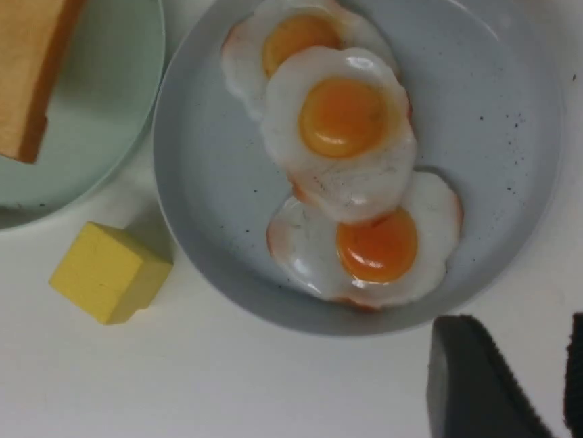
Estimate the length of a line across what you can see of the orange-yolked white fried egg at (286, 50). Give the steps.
Real size ≈ 7.6 cm
Opposite edges: (224, 73), (368, 21)
Size in pixels = √((368 - 224)² + (73 - 21)²) = 153 px
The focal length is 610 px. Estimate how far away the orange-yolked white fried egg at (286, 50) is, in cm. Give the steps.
Depth = focal length · real size / size in pixels = 610 · 7.6 / 153 = 30.3 cm
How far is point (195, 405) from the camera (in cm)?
29.8
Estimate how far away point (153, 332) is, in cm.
30.9
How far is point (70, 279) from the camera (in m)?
0.283
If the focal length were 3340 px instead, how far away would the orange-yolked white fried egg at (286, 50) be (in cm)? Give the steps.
Depth = focal length · real size / size in pixels = 3340 · 7.6 / 153 = 165.9 cm
